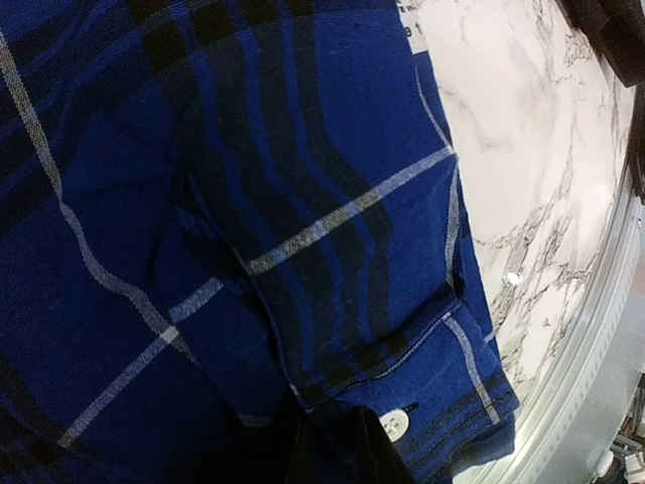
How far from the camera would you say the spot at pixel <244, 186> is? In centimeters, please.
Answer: ~7.0 cm.
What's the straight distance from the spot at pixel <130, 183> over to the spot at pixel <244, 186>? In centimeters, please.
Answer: ~2.5 cm.
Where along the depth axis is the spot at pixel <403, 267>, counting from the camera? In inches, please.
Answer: ~3.6 in.
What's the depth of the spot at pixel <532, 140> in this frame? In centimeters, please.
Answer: ~13.4 cm.
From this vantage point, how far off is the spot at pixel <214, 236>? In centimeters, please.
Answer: ~7.1 cm.
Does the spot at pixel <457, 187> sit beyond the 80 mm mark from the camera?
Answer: Yes.
